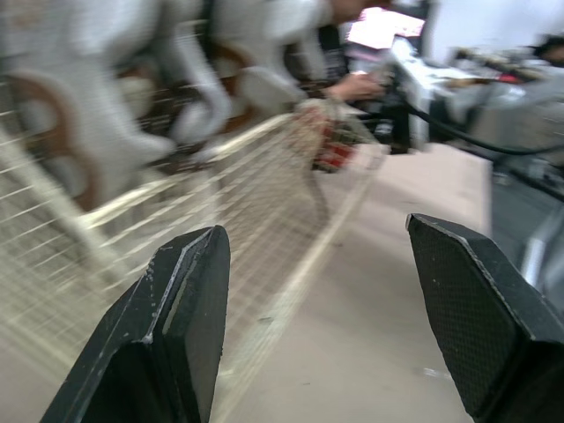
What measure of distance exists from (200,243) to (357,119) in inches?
11.90

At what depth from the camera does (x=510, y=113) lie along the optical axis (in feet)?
0.97

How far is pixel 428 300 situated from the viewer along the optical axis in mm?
89

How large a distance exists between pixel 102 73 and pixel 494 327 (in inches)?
5.20

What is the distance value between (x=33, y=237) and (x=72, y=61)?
0.295 feet

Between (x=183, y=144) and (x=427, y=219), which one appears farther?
(x=183, y=144)

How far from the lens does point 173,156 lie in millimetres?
143

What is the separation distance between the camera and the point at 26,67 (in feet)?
0.40

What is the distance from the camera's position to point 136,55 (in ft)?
0.42

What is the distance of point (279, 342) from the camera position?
254 mm

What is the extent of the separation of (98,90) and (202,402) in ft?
0.35

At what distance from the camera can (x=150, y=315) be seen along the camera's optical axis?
0.194 feet

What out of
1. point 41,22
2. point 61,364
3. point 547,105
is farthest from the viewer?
point 547,105

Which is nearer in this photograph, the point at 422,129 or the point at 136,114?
the point at 136,114

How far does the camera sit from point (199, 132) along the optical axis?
0.475ft

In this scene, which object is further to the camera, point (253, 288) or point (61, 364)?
point (253, 288)

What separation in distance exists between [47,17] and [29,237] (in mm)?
99

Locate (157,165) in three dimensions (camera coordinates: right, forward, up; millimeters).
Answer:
(-51, 140, 18)

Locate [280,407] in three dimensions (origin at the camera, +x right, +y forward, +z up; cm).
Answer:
(-0.2, 21.6, -12.2)

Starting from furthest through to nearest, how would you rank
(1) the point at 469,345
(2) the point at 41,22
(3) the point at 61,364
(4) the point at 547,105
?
(4) the point at 547,105 > (3) the point at 61,364 > (2) the point at 41,22 > (1) the point at 469,345

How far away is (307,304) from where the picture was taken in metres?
0.29

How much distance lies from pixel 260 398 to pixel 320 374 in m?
0.04

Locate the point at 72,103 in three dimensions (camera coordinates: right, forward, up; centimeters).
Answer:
(-7.5, 12.3, 3.8)
